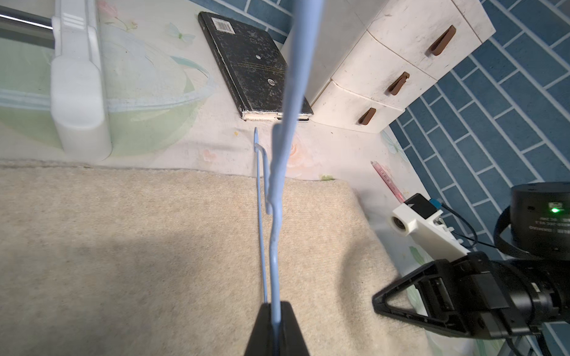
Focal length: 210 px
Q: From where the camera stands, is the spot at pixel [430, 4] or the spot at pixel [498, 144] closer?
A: The spot at pixel [430, 4].
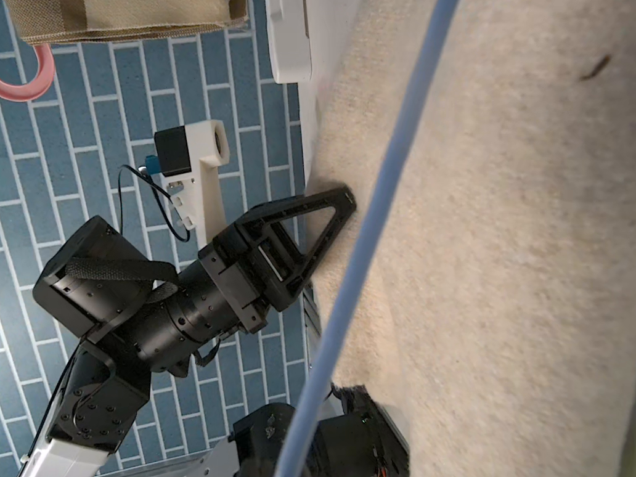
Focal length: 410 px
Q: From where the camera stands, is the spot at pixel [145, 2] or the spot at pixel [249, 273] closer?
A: The spot at pixel [249, 273].
